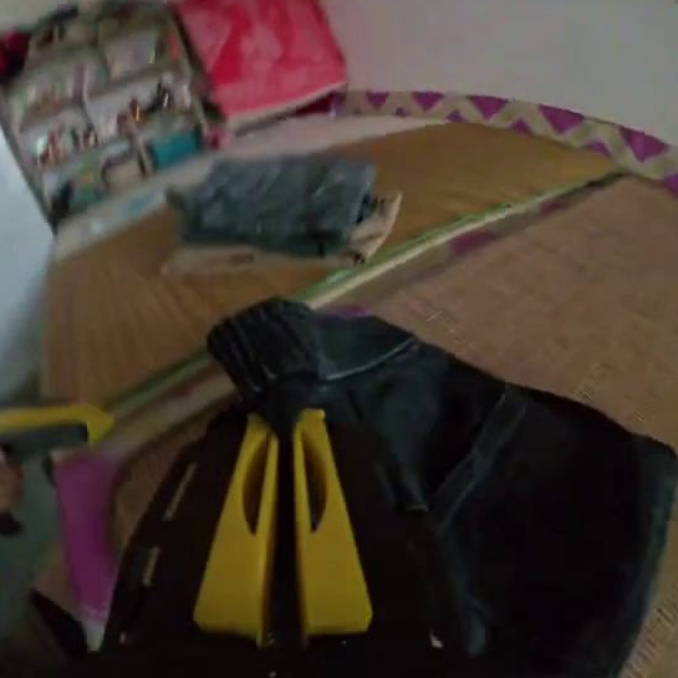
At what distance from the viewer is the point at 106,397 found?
481mm

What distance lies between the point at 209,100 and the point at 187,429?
8.065ft

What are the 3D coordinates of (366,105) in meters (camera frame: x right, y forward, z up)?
(0.233, 2.254, 1.652)

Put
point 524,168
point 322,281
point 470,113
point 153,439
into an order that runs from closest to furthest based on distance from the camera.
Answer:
point 153,439 → point 322,281 → point 524,168 → point 470,113

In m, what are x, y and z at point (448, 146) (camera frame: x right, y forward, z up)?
(0.461, 1.348, 0.802)

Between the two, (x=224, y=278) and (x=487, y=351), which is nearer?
(x=487, y=351)

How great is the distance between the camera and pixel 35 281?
1.614m

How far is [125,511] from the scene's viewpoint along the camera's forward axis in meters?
0.329

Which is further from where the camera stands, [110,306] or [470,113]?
[470,113]

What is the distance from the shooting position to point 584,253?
2.211 feet

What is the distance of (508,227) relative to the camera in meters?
0.768

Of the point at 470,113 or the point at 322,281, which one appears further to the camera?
the point at 470,113

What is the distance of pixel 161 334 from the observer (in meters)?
0.582

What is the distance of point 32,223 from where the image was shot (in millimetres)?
1451

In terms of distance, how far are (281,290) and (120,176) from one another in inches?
88.96

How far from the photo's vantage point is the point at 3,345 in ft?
5.320

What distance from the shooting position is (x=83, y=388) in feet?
1.665

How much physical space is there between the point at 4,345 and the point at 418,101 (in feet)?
9.876

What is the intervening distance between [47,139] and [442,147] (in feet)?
7.695

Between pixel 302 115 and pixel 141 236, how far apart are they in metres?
1.828

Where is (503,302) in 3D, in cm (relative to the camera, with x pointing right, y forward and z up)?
(27.3, 56.5, 6.7)

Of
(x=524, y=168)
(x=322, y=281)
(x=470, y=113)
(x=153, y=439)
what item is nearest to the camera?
(x=153, y=439)

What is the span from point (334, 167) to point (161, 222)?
685mm
